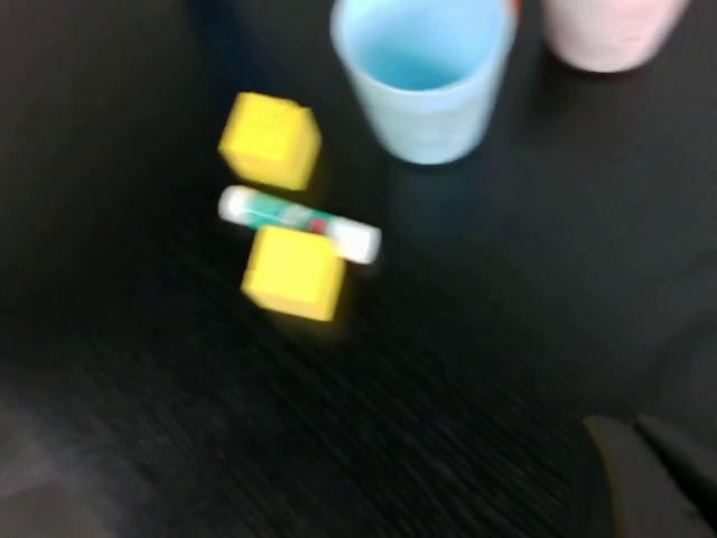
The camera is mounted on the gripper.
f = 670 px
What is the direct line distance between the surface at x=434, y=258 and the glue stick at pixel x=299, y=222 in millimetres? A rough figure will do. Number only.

75

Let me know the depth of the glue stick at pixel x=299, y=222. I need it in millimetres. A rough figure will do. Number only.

367

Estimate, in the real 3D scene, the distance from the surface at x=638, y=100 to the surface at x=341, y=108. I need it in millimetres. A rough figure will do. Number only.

163

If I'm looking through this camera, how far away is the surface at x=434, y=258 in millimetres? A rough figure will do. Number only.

357

